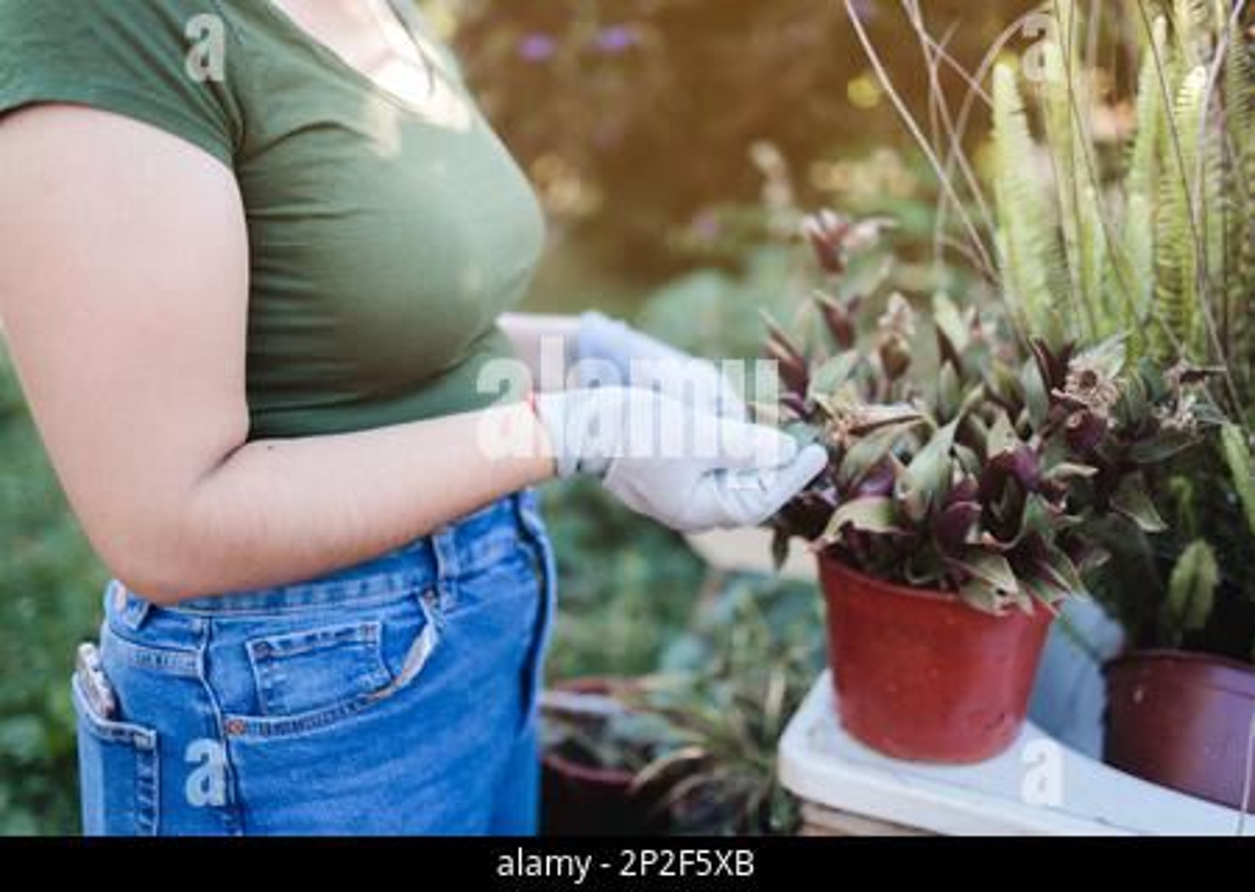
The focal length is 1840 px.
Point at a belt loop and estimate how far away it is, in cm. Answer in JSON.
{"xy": [447, 567], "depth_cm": 118.4}
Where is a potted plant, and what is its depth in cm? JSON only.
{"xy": [952, 503], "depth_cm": 109.1}
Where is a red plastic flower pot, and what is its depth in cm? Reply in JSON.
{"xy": [927, 667], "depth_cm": 116.4}
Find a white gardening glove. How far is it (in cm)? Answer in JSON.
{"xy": [676, 458], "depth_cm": 114.8}
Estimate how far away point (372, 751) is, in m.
1.166
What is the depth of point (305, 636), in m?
1.122
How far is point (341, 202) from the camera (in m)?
1.071
